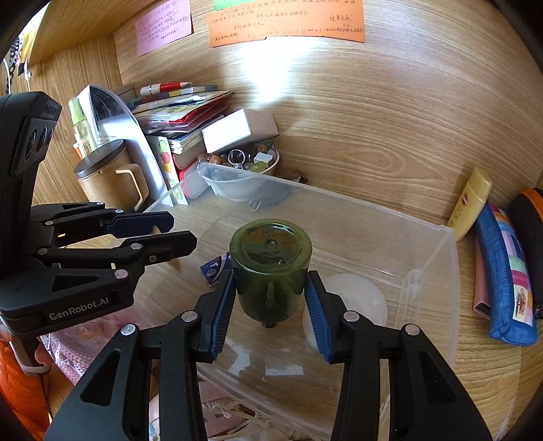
- Hey, can you tell me if the dark green bottle is narrower than 2 cm?
A: No
B: Yes
- A: No
- If the dark green bottle stays put, does the white round lid need a nudge closer to the camera or farther from the camera to meet it?
A: closer
B: farther
- A: closer
